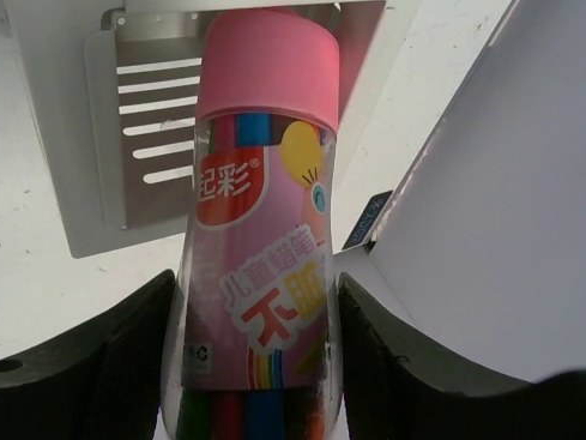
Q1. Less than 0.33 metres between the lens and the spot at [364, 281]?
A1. no

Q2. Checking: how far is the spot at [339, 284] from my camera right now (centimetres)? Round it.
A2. 12 centimetres

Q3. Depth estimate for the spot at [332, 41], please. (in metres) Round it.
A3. 0.14 metres

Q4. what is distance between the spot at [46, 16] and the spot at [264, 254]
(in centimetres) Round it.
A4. 7 centimetres

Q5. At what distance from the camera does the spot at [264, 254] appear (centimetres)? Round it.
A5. 11 centimetres

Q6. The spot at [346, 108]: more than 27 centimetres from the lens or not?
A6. no

